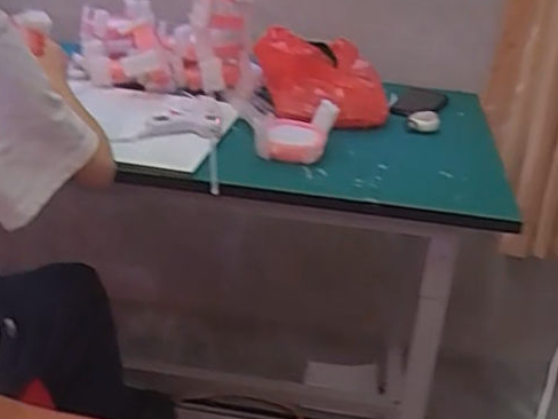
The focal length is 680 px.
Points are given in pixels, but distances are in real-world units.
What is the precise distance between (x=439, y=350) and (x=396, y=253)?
41.7 centimetres

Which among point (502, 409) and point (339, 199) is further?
point (502, 409)

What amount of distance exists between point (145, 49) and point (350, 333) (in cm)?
92.3

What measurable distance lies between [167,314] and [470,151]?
112.4 centimetres

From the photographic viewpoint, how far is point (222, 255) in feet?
5.72

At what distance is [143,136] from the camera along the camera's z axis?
1.02m

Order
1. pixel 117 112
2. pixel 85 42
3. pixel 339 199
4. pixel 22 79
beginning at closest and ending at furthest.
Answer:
1. pixel 22 79
2. pixel 339 199
3. pixel 117 112
4. pixel 85 42

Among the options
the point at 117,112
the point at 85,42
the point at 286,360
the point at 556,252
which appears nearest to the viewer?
the point at 117,112

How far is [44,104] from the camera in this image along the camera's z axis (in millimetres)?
770

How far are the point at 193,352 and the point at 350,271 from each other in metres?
0.57

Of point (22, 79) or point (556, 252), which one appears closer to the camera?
point (22, 79)

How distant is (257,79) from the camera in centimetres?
122.8

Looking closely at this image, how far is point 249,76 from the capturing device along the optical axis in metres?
1.24

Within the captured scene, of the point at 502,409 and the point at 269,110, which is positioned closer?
the point at 269,110

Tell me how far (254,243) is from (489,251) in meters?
0.56

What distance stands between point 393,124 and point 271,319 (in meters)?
0.82

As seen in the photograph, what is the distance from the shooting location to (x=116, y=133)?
1.06 metres

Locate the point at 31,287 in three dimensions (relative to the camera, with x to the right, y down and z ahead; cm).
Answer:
(-39.4, 12.4, 111.5)

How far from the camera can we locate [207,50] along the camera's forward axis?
119.2 centimetres

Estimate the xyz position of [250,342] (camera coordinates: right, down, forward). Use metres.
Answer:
(-0.076, 0.366, 1.889)

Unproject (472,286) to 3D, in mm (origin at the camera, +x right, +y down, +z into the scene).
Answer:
(448, 178, 1549)

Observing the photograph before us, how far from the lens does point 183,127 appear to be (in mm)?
1042

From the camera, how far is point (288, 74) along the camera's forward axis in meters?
1.14
